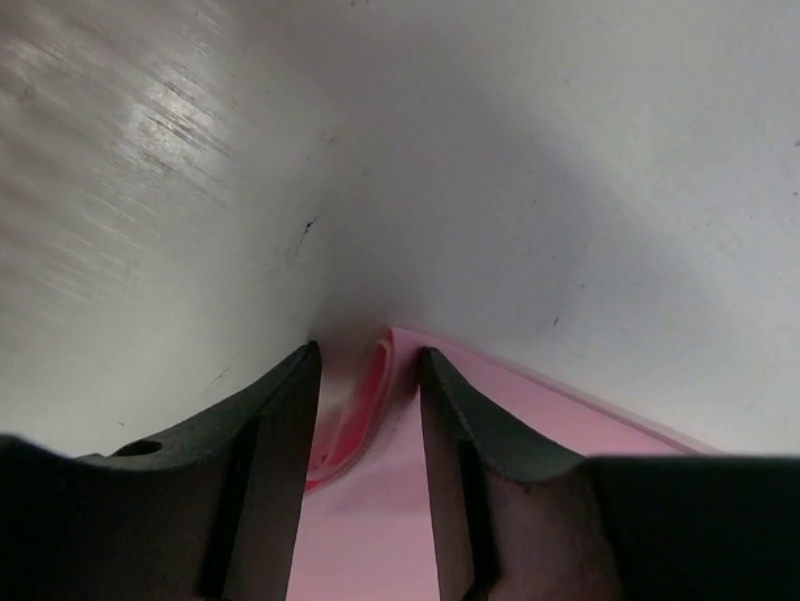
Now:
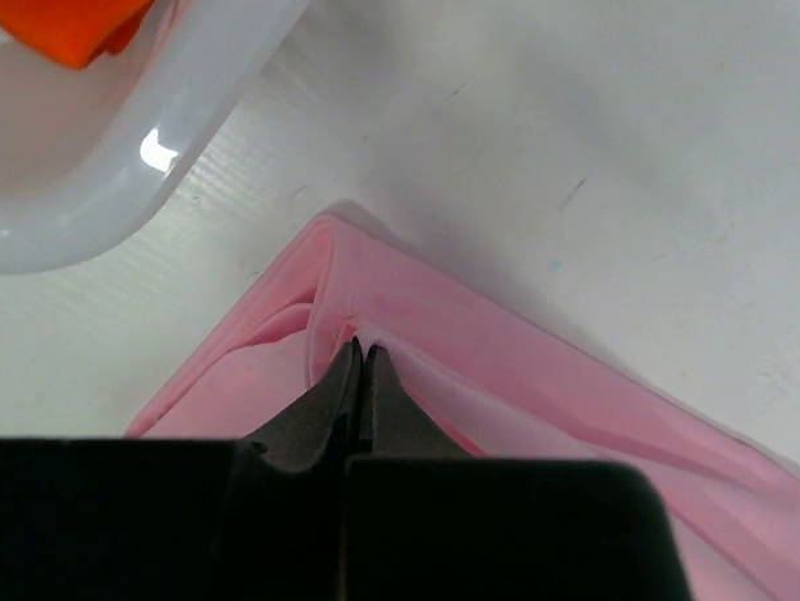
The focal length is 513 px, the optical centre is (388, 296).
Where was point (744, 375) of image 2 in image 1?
hidden
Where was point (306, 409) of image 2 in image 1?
on the gripper
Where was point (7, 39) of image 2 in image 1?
out of view
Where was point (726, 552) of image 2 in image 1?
out of view
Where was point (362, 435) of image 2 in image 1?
on the gripper
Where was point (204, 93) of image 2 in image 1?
moved
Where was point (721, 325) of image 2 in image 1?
hidden
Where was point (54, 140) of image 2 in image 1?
out of view
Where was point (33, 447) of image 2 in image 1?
on the gripper
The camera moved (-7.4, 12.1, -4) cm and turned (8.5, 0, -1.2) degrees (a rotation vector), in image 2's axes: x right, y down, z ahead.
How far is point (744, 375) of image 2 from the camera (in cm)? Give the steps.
In image 1: hidden, so can't triangulate
Depth by eye ≈ 26.8 cm
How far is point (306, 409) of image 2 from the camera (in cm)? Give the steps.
In image 1: it moves with the camera, so can't triangulate
Depth by eye ≈ 9.5 cm
